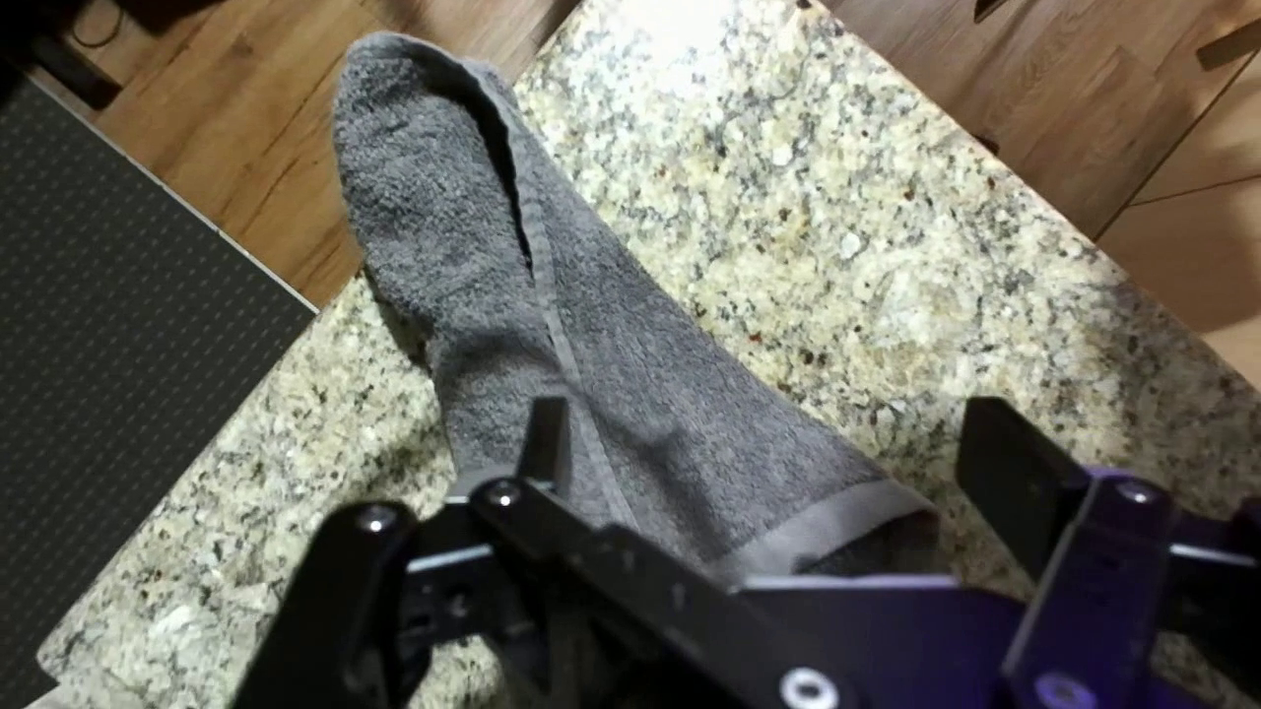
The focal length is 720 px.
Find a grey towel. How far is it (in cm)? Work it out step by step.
Position in the image: (505, 274)
Opposite edges: (458, 468), (648, 276)
Size in pixels = sqrt((648 - 458)^2 + (468 - 276)^2) = 270 px
Real size: about 11.6 cm
Distance = focal length * real size / size in pixels = 720 * 11.6 / 270 = 30.9 cm
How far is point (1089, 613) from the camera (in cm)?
8.2
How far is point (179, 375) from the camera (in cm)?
118.2
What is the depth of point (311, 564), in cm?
9.9
